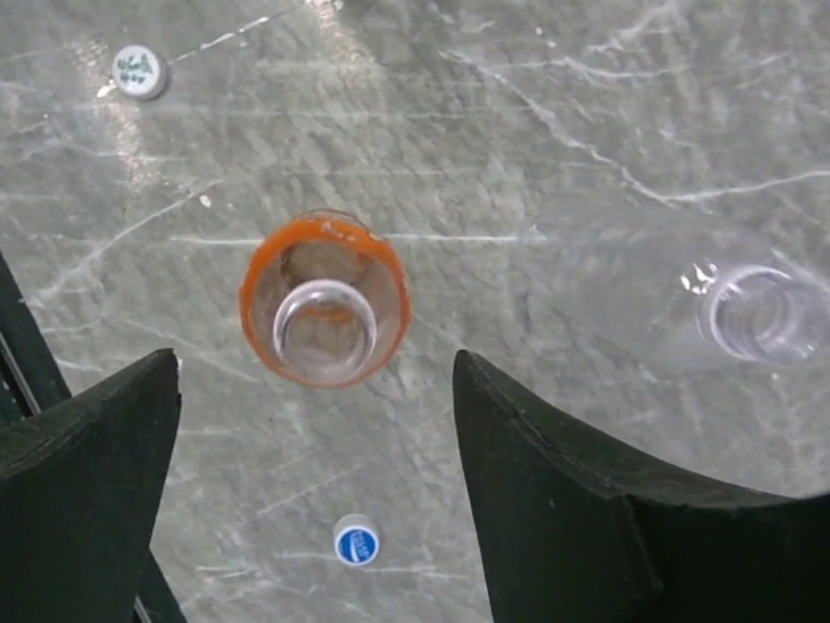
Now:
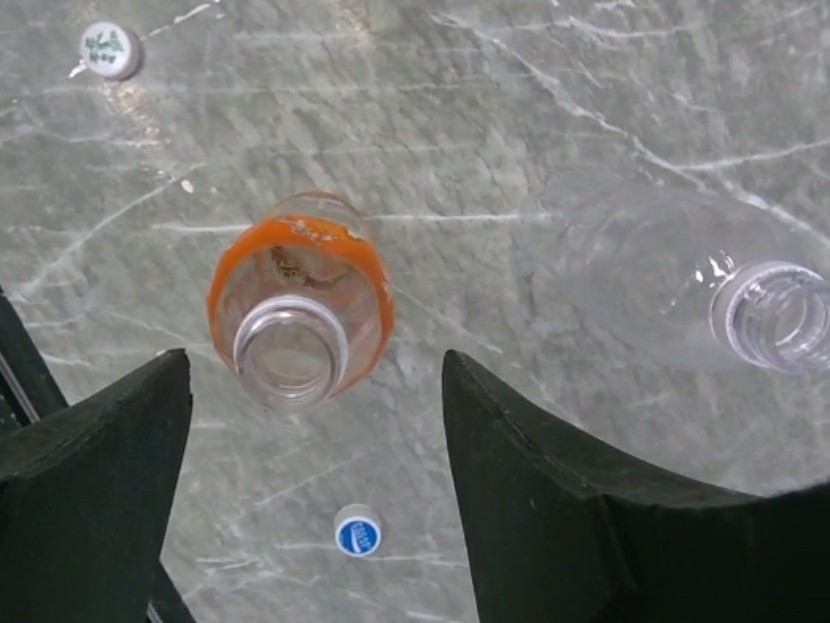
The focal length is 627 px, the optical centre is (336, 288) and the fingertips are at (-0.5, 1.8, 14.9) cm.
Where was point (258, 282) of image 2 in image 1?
[293, 269]
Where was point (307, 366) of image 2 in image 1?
[344, 339]
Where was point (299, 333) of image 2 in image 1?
[336, 310]
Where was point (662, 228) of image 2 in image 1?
[651, 240]
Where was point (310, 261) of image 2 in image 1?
[338, 256]
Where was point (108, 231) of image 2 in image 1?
[127, 241]
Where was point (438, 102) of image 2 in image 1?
[443, 130]
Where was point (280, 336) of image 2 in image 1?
[319, 312]
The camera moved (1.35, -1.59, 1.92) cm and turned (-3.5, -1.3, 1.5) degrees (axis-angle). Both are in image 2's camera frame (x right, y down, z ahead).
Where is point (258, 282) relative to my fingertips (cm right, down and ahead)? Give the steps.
In image 1: (293, 269)
Lens distortion: small
Corrected for the turn = (293, 269) rotated by (3.5, 1.3, -1.5) degrees = (306, 232)
Parallax in y = 232 − 282 = -50 px
Pixels from centre = 232 − 288 = -56 px
Depth = (focal length × move down − pixels from centre × move ahead) ÷ parallax = (627 × (-1.59) − (-56) × 1.92) ÷ (-50) = (-996.93 − (-107.52)) ÷ (-50) = -889.41 ÷ (-50) = 17.8 cm
Right of the camera = (x − centre x) × depth ÷ focal length = (258 − 336) × 17.8 ÷ 627 = -2.2 cm
Down from the camera = (y − centre y) × depth ÷ focal length = (282 − 288) × 17.8 ÷ 627 = -0.2 cm
Offset = (right, down, depth) − fingertips = (-2.2, -0.2, 17.8) − (-0.5, 1.8, 14.9) = (-1.7, -2.0, 2.9) cm
Would closing now pinch that exact spot? no
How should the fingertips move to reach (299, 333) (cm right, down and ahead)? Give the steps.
In image 1: (336, 310)
Lens distortion: small
Corrected for the turn = (336, 310) rotated by (3.5, 1.3, -1.5) degrees = (350, 271)
Parallax in y = 271 − 333 = -62 px
Pixels from centre = 271 − 288 = -17 px
Depth = (focal length × move down − pixels from centre × move ahead) ÷ parallax = (627 × (-1.59) − (-17) × 1.92) ÷ (-62) = (-996.93 − (-32.64)) ÷ (-62) = -964.29 ÷ (-62) = 15.6 cm
Right of the camera = (x − centre x) × depth ÷ focal length = (299 − 336) × 15.6 ÷ 627 = -0.9 cm
Down from the camera = (y − centre y) × depth ÷ focal length = (333 − 288) × 15.6 ÷ 627 = 1.1 cm
Offset = (right, down, depth) − fingertips = (-0.9, 1.1, 15.6) − (-0.5, 1.8, 14.9) = (-0.4, -0.7, 0.7) cm
Would closing now pinch that exact spot? maybe
